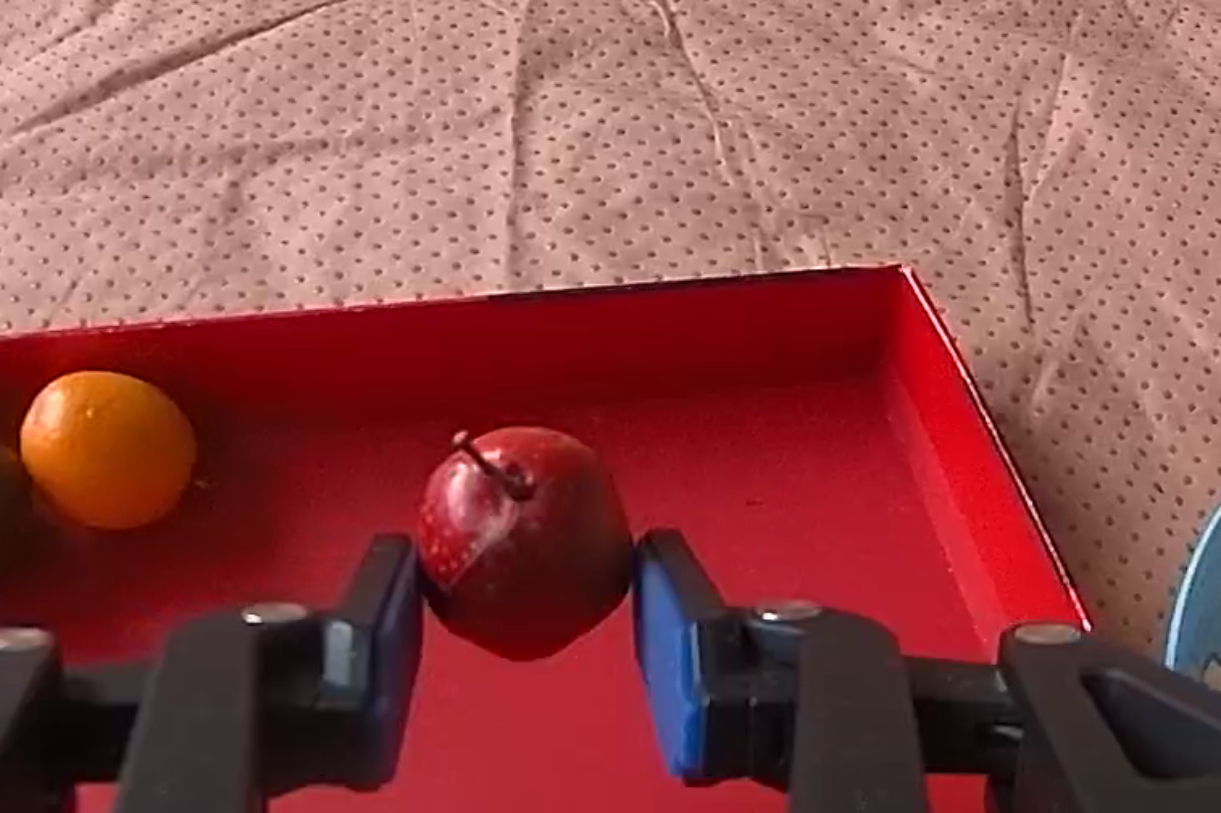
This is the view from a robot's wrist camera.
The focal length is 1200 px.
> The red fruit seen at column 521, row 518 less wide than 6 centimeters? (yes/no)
Yes.
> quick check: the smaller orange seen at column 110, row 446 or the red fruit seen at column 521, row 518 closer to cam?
red fruit
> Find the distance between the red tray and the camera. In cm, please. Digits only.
26.5
